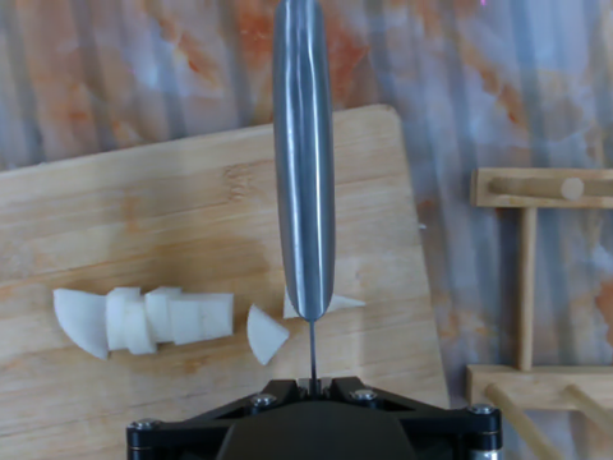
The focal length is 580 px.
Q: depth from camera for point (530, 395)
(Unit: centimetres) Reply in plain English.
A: It's roughly 32.4 centimeters from the lens.
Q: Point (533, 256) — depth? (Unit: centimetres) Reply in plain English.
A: Somewhere near 32.4 centimeters.
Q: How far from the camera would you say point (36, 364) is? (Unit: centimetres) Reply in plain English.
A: I'd say 32.3 centimeters.
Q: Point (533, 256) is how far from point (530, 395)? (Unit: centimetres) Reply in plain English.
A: approx 7.9 centimeters
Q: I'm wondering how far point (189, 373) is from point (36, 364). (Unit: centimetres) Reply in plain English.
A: Looks like 8.5 centimeters.
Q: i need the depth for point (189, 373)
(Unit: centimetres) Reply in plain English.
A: The camera is 32.1 centimeters from point (189, 373).
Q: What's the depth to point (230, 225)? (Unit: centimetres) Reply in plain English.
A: Roughly 31.7 centimeters from the viewpoint.
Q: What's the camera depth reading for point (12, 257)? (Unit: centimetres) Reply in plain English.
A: Point (12, 257) sits about 32.0 centimeters away.
